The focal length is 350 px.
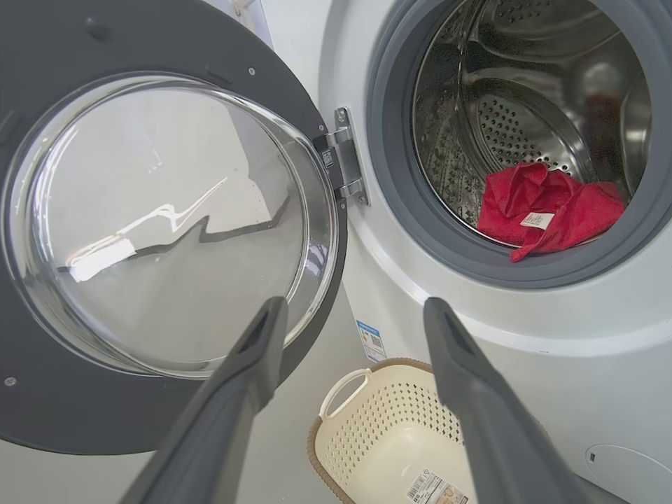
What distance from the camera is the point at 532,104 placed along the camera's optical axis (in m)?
0.549

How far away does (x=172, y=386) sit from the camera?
329 mm

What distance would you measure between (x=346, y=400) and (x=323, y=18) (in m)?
0.504

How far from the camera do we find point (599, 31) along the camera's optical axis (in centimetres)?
44.0

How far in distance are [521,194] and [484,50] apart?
10.75 inches

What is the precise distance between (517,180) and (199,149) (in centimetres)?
37.3

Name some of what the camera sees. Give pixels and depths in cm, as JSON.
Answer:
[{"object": "blue sticker", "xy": [372, 341], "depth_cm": 64.9}]

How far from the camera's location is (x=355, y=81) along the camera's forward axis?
0.404 meters

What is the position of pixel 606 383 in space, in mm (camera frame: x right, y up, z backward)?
(271, -133, -328)

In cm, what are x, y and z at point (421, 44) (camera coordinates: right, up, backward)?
(9.0, 22.3, -35.9)

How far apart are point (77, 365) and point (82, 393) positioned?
0.078 ft

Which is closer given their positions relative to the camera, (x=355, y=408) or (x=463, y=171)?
(x=355, y=408)

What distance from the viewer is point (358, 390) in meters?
0.518

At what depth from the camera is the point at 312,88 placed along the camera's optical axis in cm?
43.2

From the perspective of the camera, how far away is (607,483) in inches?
15.24

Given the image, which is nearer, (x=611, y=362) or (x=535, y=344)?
(x=611, y=362)

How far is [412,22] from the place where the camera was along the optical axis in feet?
1.044

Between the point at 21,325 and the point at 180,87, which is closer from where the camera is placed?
the point at 21,325
